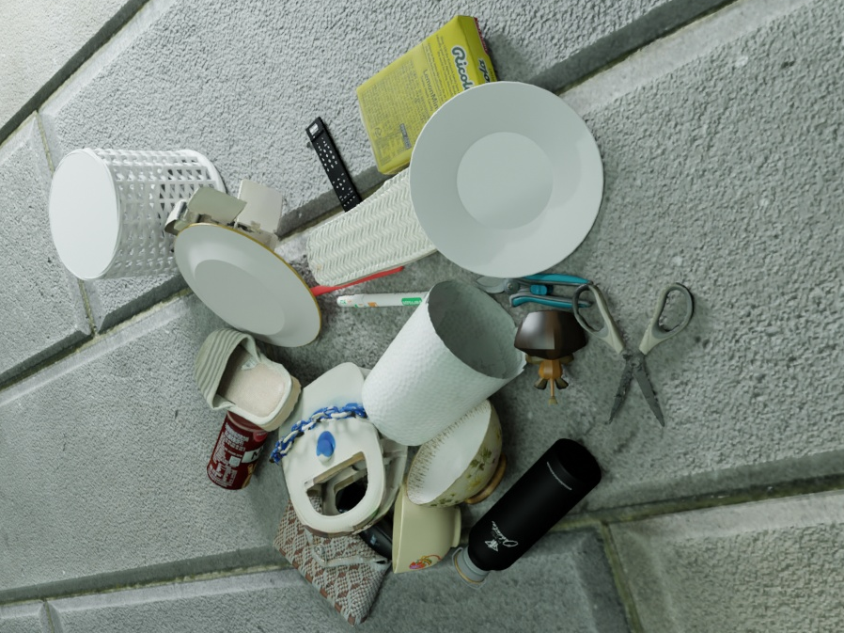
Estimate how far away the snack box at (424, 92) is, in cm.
99.8
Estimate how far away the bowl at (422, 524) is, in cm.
103.8
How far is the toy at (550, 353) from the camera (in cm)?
91.9
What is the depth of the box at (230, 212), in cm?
114.7
